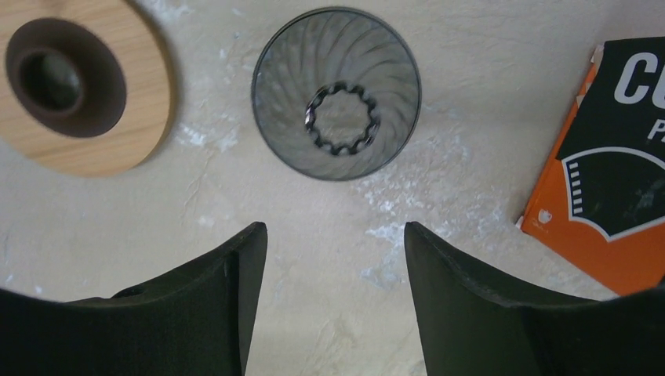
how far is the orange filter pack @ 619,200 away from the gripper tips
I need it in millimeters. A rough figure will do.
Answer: 161 millimeters
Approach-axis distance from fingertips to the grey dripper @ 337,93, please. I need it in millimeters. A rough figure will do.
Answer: 37 millimeters
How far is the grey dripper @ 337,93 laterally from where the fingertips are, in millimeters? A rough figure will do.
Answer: 1 millimeter to the right
